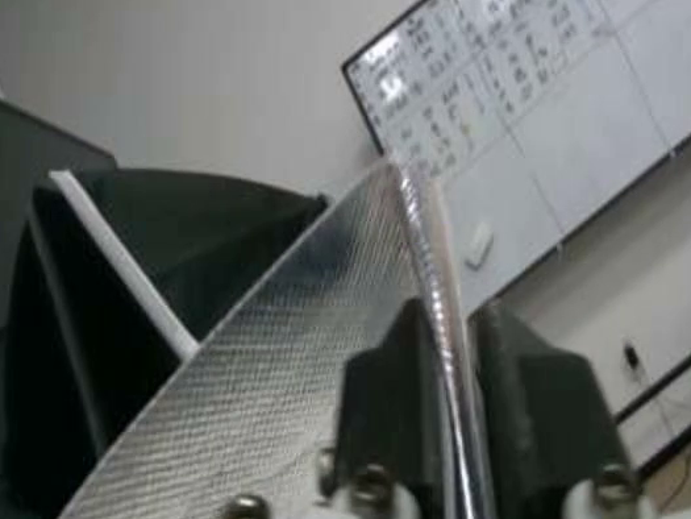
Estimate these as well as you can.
Question: i need the depth for pixel (177, 116)
Answer: approximately 2.77m

Question: i need the depth for pixel (620, 283)
Answer: approximately 2.77m

Question: i need the depth for pixel (487, 179)
Answer: approximately 2.49m

Question: i need the depth for pixel (220, 239)
Answer: approximately 1.29m

